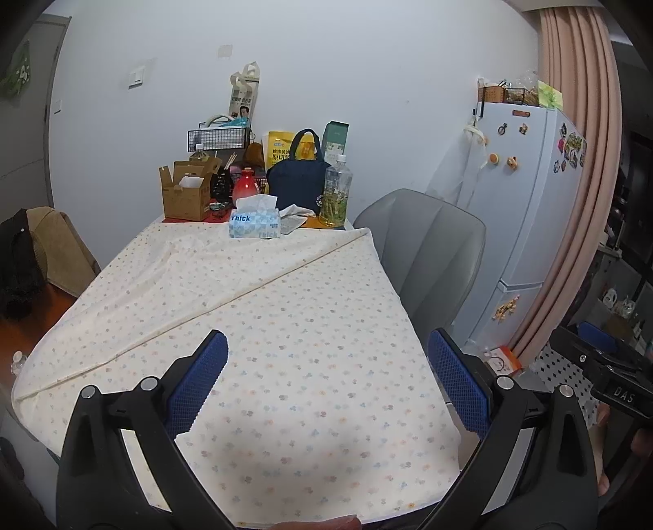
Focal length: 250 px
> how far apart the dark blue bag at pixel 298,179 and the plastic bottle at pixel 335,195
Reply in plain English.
Taking depth into account, the dark blue bag at pixel 298,179 and the plastic bottle at pixel 335,195 are 5.6 in apart.
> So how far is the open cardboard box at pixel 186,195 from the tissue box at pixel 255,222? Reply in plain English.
The tissue box at pixel 255,222 lies at a distance from the open cardboard box at pixel 186,195 of about 10.9 in.
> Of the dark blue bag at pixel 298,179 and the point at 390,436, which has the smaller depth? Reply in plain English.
Weighing the dark blue bag at pixel 298,179 against the point at 390,436 for camera distance, the nearer is the point at 390,436.
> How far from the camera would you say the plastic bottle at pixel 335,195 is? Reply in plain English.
From the viewpoint of this photo, the plastic bottle at pixel 335,195 is 30.1 in away.
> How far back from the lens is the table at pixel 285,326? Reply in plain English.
The table at pixel 285,326 lies at roughly 15.5 in from the camera.
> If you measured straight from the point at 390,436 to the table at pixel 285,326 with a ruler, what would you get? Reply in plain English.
The real-world distance between the point at 390,436 and the table at pixel 285,326 is approximately 9.2 in.
